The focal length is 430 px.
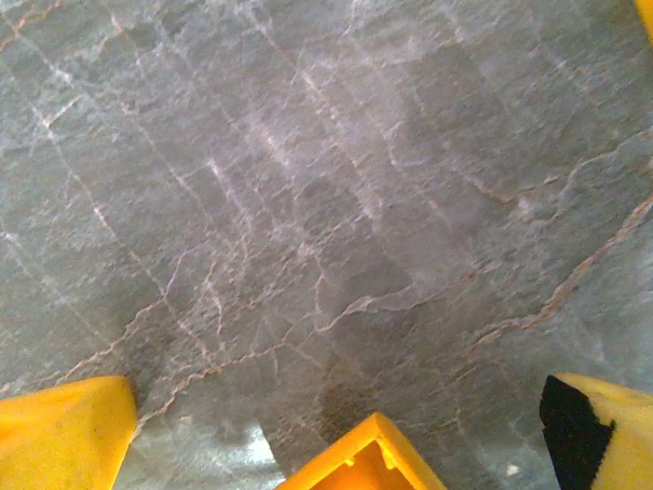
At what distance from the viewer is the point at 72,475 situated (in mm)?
78

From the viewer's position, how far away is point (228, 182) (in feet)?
0.304

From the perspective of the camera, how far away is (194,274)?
0.309ft

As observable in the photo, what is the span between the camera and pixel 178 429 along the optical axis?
97mm

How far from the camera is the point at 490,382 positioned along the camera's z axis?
0.333 ft

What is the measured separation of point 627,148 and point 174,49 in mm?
105

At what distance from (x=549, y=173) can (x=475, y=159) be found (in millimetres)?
18

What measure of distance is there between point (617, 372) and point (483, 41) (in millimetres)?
85

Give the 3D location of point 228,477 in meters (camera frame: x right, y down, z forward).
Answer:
(-0.023, 0.055, 0.099)

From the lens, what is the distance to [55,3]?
0.087 m

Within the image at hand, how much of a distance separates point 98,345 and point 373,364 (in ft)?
0.205

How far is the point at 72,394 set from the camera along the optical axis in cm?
8.2

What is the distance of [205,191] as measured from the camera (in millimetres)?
93

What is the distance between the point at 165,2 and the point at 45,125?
0.120ft

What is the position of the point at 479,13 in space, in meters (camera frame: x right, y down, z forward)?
(0.034, -0.051, 0.093)

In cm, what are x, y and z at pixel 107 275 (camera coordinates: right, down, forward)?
(-4.8, 0.7, 9.3)

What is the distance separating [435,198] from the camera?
96 mm
